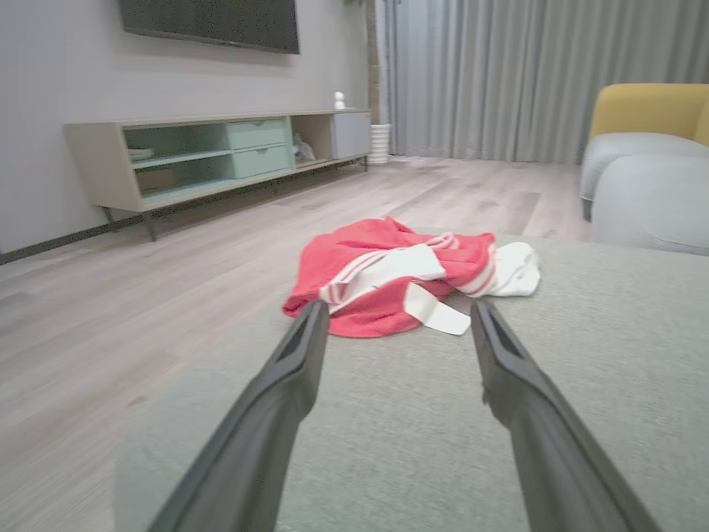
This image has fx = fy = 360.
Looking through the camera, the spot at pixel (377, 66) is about 3.23m away.
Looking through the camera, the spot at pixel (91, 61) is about 1.73m away.
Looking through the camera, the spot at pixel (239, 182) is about 2.05m away.
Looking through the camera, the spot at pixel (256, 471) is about 0.06m away.
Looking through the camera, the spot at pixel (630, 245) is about 0.63m away.
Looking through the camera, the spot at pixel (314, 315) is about 0.10m away.
